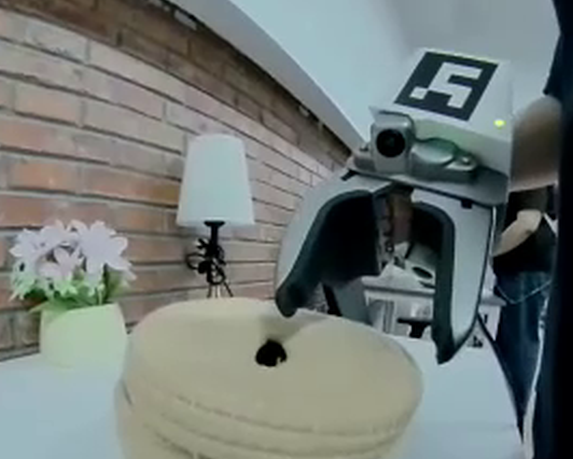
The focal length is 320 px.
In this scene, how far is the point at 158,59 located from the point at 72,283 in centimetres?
52.4

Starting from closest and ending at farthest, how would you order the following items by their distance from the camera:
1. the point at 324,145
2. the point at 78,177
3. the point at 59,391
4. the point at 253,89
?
the point at 59,391, the point at 78,177, the point at 253,89, the point at 324,145

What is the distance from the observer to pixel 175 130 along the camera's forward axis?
701 mm

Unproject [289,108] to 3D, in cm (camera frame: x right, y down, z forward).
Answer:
(1.4, -42.6, 117.1)

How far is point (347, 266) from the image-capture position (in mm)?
257

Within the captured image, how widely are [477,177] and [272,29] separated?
30.65 inches

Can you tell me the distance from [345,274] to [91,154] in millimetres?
491

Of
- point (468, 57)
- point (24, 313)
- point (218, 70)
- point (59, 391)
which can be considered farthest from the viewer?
point (218, 70)

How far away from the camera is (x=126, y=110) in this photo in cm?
58.7

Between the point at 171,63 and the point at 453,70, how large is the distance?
0.654 meters

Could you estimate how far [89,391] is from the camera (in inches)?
11.20

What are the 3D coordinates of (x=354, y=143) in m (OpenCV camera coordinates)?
(0.310, -0.402, 1.543)

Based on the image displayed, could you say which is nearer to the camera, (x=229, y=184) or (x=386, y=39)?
(x=229, y=184)

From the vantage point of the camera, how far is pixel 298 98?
112.4 cm

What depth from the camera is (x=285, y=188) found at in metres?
1.136

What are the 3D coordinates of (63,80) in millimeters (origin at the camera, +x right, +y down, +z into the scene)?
(-355, -267, 475)

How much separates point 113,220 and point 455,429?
59.6cm

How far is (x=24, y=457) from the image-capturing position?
15.6 centimetres

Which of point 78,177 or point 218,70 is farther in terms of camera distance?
point 218,70

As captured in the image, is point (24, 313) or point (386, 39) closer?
point (24, 313)

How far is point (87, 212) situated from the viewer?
50.4 cm

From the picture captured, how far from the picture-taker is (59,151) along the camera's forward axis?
0.467 metres

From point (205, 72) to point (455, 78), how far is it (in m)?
0.721
